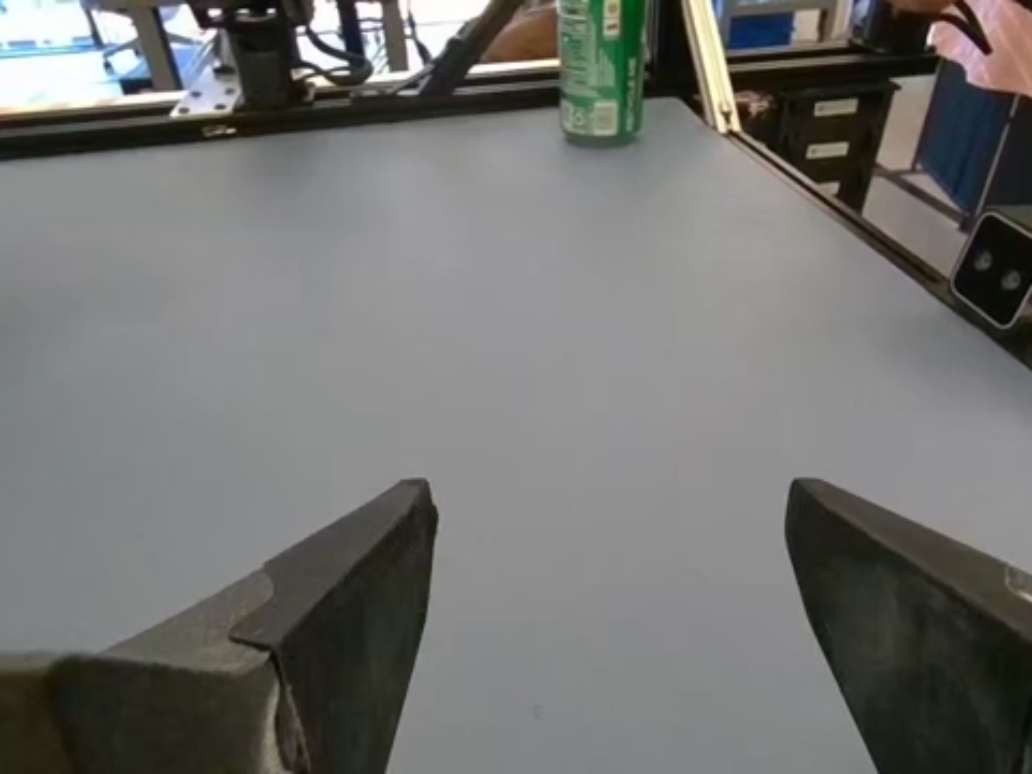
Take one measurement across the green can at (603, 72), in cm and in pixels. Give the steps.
Physical size ≈ 6.2 cm
Opposite edges: (562, 72), (643, 72)
Size in pixels = 643 − 562 = 81 px
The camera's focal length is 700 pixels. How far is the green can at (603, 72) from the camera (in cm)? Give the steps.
Distance from the camera = focal length × physical size / size in pixels = 700 × 6.2 / 81 = 53.6 cm
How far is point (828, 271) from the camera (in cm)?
39.9
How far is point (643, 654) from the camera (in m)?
0.207
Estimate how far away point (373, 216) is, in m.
0.473
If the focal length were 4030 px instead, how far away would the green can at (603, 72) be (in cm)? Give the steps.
Distance from the camera = focal length × physical size / size in pixels = 4030 × 6.2 / 81 = 308.5 cm
